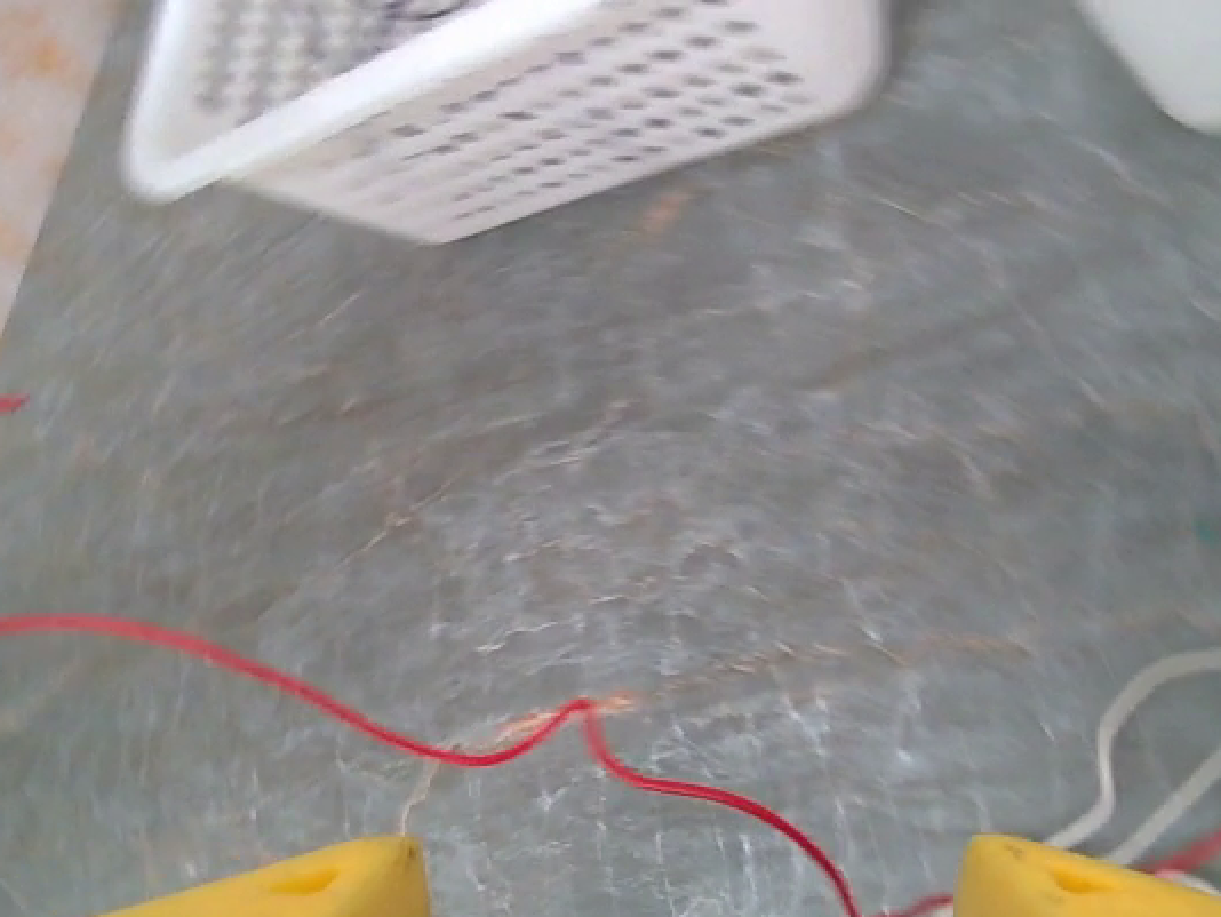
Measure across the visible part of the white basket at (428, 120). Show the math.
Real size ≈ 22.7 cm
Edge pixels: (131, 121), (819, 121)
Apparent size = 819 - 131 = 688 px
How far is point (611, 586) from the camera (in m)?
0.276
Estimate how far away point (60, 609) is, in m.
0.455
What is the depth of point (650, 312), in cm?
29.8
